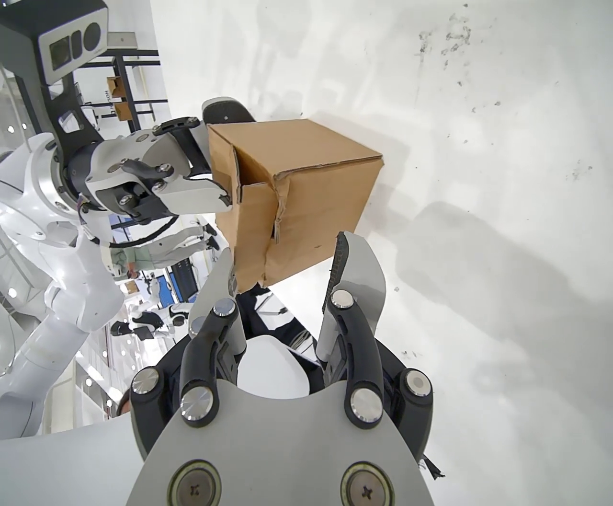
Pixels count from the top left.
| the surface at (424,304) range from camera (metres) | 0.149 |
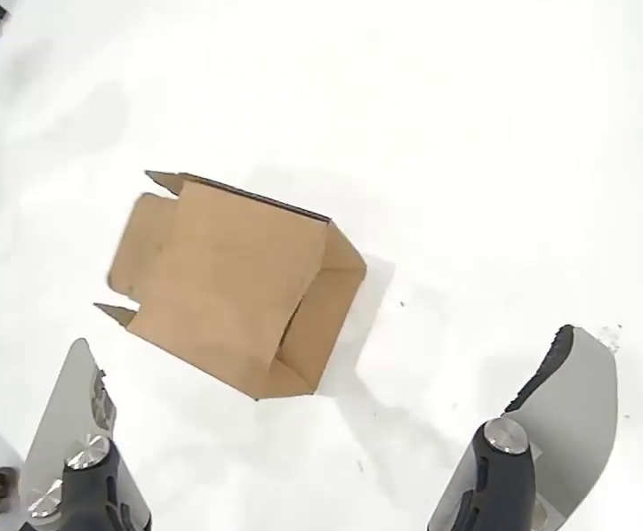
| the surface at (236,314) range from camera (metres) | 0.188 |
